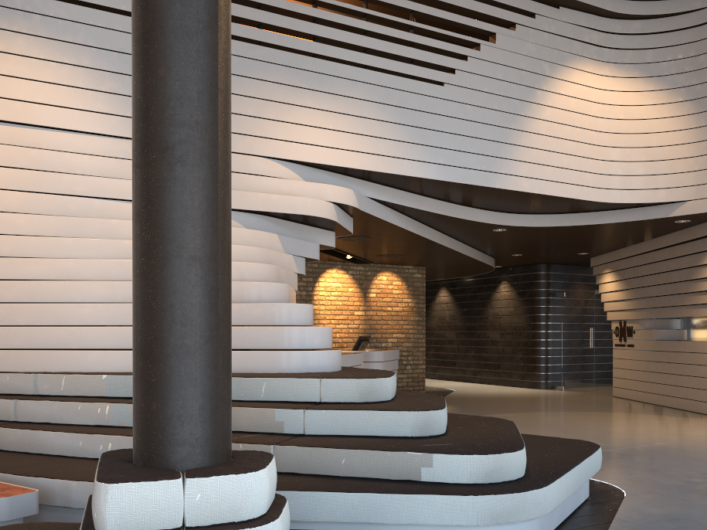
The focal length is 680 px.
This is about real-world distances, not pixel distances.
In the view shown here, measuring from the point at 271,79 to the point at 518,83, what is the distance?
3.23 m

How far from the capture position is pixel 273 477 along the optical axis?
2549mm

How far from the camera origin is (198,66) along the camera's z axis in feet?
8.39

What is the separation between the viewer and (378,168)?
725cm

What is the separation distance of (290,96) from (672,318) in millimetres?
8446

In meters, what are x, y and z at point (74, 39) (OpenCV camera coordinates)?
(-2.31, -1.86, 5.80)

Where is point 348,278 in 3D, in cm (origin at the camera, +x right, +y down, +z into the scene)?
(-10, 26, 1279)

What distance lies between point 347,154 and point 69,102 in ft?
8.70

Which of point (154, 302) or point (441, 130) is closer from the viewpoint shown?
point (154, 302)

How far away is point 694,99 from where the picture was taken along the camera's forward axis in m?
9.01

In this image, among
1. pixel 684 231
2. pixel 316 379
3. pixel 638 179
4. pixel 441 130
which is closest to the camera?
pixel 316 379

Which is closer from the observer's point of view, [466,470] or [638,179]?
[466,470]

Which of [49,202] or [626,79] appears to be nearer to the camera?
[49,202]

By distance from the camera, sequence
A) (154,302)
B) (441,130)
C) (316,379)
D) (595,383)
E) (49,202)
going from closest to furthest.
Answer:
(154,302), (316,379), (49,202), (441,130), (595,383)

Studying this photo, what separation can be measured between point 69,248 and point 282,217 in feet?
6.89

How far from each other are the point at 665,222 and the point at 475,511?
23.9 feet

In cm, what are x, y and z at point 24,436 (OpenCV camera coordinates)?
(-225, 117, 449)

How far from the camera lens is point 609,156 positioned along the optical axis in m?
9.07

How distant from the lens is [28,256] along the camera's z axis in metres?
5.36

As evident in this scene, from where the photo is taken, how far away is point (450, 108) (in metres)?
7.81

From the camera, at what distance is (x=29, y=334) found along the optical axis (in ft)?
16.9

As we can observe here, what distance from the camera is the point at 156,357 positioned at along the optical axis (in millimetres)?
2430

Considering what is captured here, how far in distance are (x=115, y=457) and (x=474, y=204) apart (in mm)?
7140
